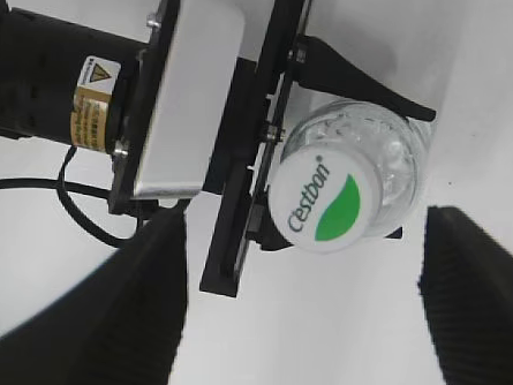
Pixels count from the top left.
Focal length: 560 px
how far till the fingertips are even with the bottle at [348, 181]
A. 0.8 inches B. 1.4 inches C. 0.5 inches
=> B
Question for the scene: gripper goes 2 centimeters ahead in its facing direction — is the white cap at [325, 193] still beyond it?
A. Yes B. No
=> A
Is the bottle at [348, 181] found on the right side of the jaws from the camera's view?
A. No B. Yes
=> B
